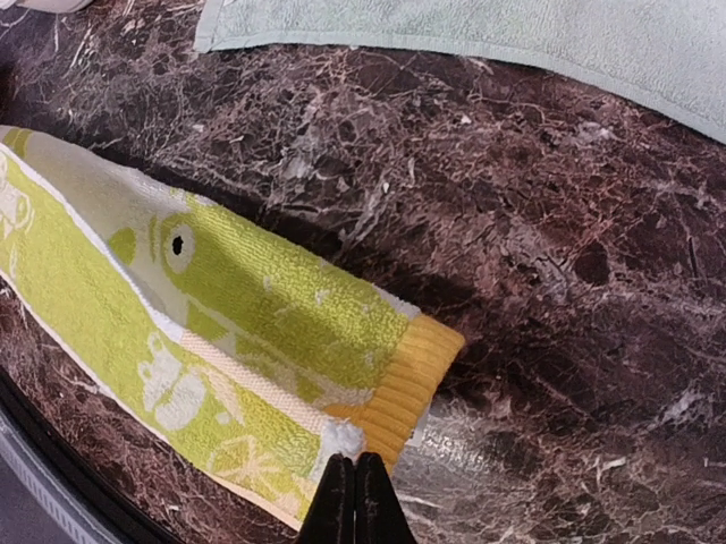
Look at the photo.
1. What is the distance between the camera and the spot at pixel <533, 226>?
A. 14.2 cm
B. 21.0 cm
A
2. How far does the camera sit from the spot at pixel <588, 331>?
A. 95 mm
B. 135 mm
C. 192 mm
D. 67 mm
B
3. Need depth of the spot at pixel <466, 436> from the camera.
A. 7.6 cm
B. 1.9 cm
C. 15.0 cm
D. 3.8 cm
C
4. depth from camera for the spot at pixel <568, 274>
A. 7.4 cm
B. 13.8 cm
B
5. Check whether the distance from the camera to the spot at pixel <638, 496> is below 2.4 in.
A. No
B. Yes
A
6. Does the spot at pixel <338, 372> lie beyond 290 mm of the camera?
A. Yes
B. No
B
